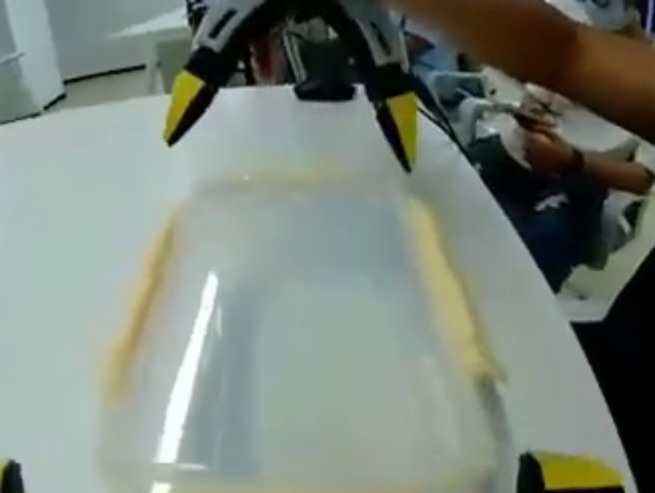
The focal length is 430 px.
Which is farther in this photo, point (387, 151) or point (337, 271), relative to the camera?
point (387, 151)

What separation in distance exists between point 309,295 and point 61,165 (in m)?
0.421

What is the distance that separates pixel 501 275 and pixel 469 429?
0.142 m

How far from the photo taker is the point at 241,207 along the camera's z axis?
38.4 cm

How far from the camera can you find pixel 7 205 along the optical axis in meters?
0.406

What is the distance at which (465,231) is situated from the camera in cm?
35.9

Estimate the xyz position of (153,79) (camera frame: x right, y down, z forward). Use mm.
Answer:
(-957, -967, 2125)

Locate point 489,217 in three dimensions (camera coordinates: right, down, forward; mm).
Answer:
(154, -28, 380)

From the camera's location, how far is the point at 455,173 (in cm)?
44.9

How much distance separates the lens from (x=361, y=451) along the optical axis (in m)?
0.200

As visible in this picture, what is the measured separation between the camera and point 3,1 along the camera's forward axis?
251.2 centimetres

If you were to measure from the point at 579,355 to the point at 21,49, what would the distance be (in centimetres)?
443.4

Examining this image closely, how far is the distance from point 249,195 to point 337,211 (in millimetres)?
89

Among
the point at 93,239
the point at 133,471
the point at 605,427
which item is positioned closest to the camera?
the point at 133,471

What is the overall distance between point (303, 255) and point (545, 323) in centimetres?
19.1

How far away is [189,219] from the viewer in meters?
0.370

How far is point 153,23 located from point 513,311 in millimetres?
2651

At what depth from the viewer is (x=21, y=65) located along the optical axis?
291.6cm

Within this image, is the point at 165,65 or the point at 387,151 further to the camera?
the point at 165,65

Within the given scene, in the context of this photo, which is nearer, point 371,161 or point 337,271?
point 337,271

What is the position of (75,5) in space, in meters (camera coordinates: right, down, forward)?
(-2.738, -2.834, 3.614)

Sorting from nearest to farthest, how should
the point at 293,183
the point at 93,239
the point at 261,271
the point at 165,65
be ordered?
the point at 261,271 < the point at 93,239 < the point at 293,183 < the point at 165,65

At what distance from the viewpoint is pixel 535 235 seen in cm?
82.1
